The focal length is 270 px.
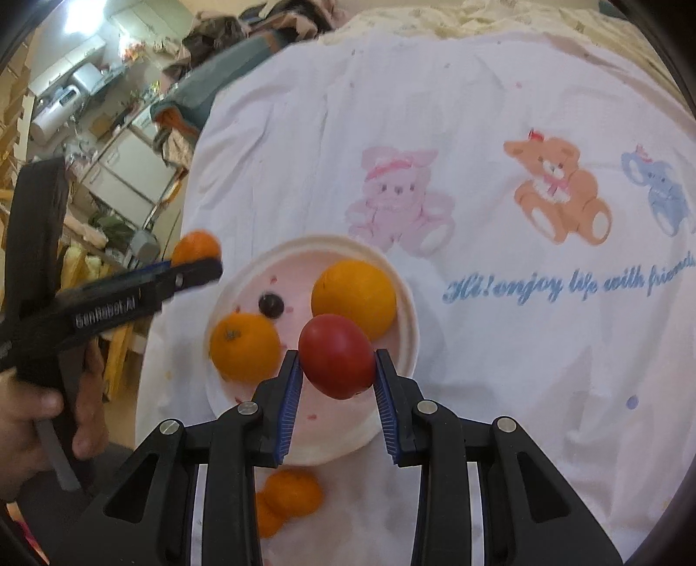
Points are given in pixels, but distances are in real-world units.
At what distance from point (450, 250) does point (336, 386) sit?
0.495 feet

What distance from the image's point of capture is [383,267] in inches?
8.06

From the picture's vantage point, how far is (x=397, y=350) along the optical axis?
185 millimetres

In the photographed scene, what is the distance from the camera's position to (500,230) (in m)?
0.18

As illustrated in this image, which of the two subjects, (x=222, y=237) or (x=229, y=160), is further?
(x=229, y=160)

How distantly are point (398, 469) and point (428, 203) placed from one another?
220mm

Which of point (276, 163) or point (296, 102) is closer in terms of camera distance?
point (276, 163)

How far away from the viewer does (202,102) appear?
36.4cm

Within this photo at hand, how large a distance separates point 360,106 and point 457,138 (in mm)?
168

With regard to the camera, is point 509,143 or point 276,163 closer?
point 509,143

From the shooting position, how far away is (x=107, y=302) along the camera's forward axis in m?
0.09

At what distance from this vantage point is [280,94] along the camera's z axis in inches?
17.27

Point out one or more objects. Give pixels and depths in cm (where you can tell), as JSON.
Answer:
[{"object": "red tomato", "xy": [337, 356], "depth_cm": 10.3}, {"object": "dark berry", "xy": [271, 304], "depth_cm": 24.6}, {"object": "kitchen", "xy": [87, 109]}]

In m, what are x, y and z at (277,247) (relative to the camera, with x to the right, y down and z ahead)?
(-0.058, -0.042, 0.256)

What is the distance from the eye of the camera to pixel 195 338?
263 millimetres

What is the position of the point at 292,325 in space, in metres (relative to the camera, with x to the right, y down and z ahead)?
(-0.041, 0.032, 0.242)

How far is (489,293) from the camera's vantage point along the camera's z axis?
0.17m

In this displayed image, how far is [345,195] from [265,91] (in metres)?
0.37
